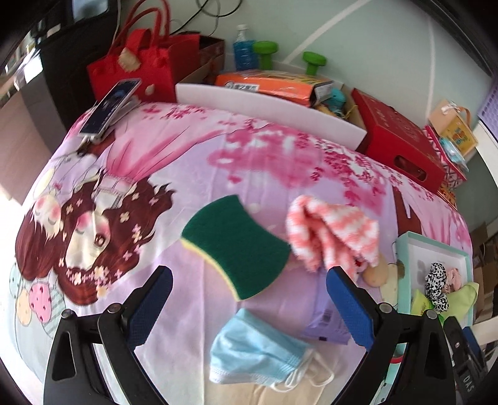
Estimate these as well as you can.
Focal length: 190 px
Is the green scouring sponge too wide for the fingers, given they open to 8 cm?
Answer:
nope
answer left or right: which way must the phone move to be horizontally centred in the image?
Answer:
right
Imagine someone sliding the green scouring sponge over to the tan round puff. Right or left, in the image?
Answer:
right
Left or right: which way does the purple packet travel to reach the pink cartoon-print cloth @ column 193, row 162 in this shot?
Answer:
left
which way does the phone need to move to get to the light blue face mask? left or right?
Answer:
right
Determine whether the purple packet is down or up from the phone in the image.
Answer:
down
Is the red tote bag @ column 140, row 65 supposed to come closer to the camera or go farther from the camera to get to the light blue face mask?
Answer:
closer
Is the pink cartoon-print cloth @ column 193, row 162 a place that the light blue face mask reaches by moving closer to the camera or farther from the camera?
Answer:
farther
